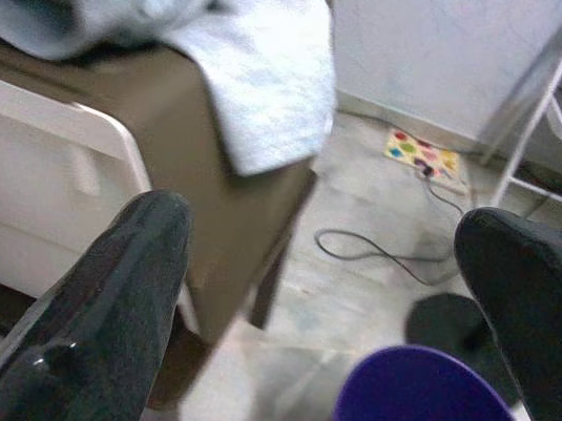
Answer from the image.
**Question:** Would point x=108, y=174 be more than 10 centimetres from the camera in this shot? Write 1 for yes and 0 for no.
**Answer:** 1

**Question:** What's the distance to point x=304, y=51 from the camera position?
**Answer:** 29.4 centimetres

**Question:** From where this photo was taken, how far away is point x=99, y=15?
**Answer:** 19.0 centimetres

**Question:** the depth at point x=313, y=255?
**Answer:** 111.7 centimetres

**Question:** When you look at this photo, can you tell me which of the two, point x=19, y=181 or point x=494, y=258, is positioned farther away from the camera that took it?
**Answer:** Point x=19, y=181

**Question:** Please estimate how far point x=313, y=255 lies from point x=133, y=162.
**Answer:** 93.8 centimetres

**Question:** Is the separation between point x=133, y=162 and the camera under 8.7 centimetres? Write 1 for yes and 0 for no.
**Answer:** 0

